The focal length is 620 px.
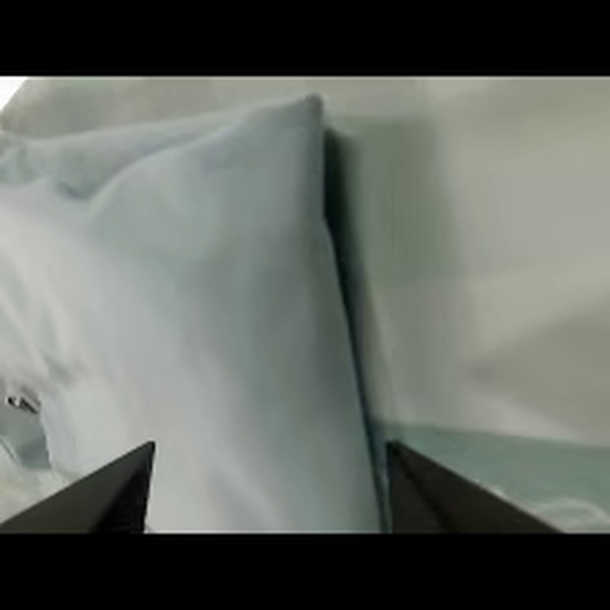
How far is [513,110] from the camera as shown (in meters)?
0.129

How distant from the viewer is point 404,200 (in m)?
0.158

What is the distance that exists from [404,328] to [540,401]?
1.63 inches

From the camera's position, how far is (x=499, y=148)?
0.134 meters

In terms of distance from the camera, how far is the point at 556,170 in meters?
0.126

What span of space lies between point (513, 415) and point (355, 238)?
0.064 metres

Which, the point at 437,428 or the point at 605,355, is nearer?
the point at 605,355

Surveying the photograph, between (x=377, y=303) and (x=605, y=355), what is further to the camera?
(x=377, y=303)

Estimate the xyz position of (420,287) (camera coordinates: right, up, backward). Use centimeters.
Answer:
(4.1, 1.4, -16.4)

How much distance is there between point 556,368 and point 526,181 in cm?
4.2

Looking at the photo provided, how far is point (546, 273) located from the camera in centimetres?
13.5

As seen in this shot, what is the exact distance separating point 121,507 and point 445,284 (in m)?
0.100

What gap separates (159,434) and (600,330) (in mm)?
193

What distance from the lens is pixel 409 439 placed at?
0.191m

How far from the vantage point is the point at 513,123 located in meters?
0.130

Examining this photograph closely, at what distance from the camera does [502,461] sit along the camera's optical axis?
0.541 ft

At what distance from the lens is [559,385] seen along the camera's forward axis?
0.142m

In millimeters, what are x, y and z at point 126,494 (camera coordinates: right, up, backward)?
(-36, -41, -163)

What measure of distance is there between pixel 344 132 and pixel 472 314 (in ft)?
0.197

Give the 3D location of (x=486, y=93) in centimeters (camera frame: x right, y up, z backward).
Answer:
(4.7, 5.2, -13.3)
